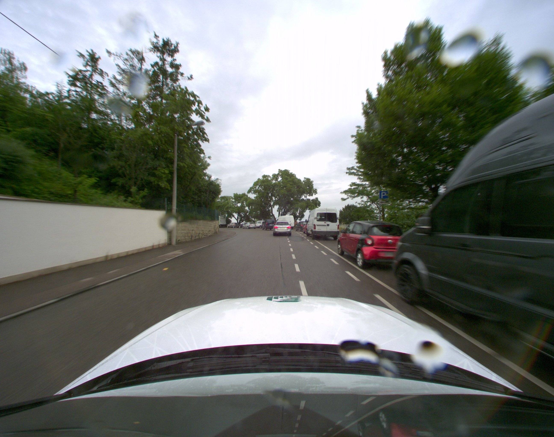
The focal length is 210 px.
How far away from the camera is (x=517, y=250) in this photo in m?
2.14

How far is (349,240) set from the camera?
7878 millimetres

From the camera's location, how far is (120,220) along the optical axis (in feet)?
32.2

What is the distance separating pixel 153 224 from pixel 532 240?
14.4 meters

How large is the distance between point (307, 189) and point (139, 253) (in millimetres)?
39857

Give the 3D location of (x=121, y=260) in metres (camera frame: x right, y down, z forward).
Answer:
(-6.78, 1.81, 8.81)

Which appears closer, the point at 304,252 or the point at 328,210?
the point at 304,252

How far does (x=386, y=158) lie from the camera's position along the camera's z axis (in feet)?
21.7

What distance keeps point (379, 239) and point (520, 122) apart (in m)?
4.52

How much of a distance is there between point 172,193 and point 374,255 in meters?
14.3

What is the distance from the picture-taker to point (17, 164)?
8184mm

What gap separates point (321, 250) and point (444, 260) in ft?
24.4

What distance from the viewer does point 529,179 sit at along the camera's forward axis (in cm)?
215

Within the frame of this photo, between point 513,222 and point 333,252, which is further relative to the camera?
point 333,252

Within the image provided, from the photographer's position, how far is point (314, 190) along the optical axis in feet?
157

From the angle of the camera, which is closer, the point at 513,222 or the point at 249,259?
the point at 513,222

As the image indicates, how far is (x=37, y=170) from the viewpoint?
10.4 m

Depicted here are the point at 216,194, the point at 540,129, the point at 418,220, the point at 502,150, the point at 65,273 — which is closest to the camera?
the point at 540,129

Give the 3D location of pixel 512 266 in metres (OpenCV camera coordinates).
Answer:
(2.46, 0.52, 2.21)

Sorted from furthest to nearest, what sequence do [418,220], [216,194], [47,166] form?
[216,194], [47,166], [418,220]

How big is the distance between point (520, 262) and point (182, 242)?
16711 millimetres

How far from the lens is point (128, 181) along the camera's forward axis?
41.5 feet

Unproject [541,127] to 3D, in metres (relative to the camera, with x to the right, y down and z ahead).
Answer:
(2.68, -0.92, 2.13)
